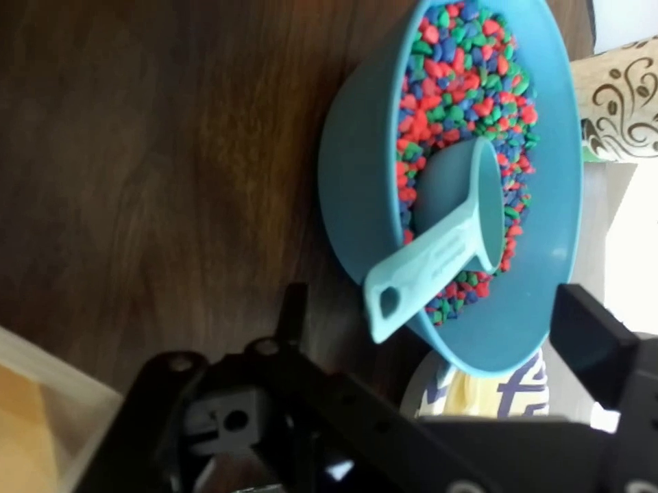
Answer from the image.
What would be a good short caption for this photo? Scoop in a bowl of colorful pebbles
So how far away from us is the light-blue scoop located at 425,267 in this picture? Depth: 0.159 m.
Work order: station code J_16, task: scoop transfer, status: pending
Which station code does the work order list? The work order lists station code J_16.
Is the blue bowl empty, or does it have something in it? Partly filled
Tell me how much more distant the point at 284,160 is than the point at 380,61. I'd say 0.037 m.
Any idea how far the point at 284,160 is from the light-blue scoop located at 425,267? roughly 0.084 m
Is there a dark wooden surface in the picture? Yes, a dark brown wood-grain surface is visible.
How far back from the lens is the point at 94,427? Approximately 0.096 m.
